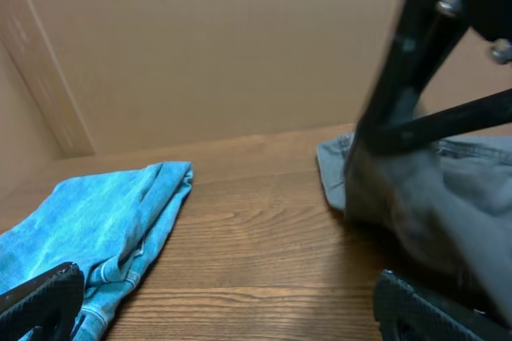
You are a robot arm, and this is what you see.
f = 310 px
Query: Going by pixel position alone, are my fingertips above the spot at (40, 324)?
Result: yes
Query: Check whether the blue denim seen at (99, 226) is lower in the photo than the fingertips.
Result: no
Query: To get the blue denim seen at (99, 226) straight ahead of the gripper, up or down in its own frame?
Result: down
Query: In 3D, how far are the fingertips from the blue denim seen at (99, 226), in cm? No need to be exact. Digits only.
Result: 33
